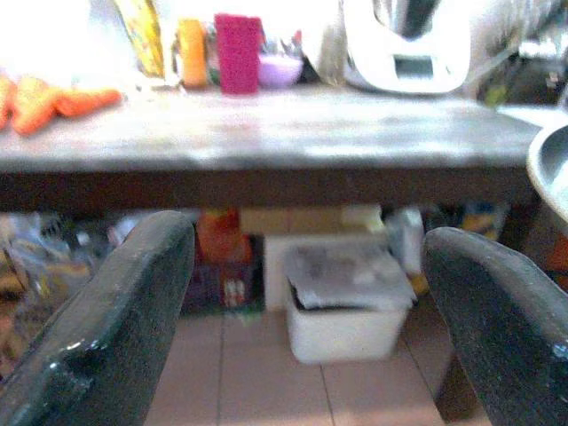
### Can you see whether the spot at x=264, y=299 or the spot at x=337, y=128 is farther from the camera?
the spot at x=264, y=299

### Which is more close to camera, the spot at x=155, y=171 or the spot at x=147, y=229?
the spot at x=147, y=229

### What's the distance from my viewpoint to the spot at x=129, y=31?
89.1 centimetres

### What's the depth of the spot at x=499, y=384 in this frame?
7.1 centimetres

